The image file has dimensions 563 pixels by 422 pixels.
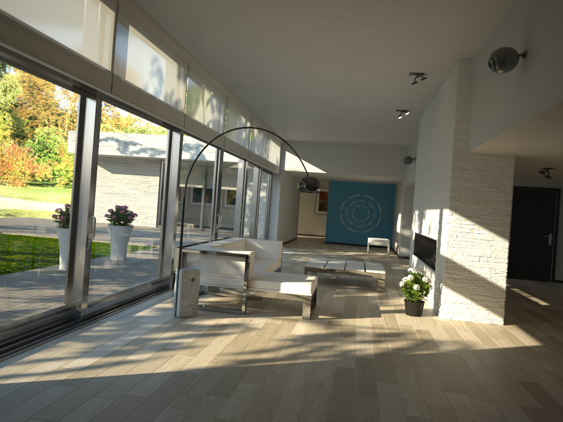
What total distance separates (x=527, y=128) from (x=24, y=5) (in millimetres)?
3866

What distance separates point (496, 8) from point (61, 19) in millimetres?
3617

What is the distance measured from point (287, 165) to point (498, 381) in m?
10.6

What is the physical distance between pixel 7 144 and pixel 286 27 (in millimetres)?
2928

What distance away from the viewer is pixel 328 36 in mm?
5276

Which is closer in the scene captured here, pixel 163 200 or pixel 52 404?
pixel 52 404

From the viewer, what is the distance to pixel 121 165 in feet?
16.6

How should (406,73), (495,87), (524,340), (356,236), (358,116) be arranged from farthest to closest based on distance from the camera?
(356,236)
(358,116)
(406,73)
(524,340)
(495,87)

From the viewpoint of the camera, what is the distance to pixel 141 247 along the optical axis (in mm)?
5651

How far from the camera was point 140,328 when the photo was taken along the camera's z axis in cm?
435

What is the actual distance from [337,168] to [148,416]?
1139 cm

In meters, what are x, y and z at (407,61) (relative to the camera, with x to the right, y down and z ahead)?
(1.54, -1.75, 5.96)

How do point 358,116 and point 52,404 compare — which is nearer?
point 52,404

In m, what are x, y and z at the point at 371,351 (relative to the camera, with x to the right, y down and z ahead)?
(0.77, 1.25, 4.15)

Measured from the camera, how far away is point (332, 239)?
1699 centimetres

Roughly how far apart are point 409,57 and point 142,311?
418cm

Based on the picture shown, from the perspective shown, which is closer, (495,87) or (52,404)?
(52,404)

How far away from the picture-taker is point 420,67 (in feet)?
20.1

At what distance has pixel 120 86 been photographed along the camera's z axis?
181 inches

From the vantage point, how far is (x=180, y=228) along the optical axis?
6597 millimetres

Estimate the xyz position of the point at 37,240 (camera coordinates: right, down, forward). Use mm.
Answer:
(-1977, 294, 3953)

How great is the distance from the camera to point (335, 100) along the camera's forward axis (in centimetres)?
831

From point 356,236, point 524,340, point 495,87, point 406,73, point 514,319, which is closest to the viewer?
point 495,87
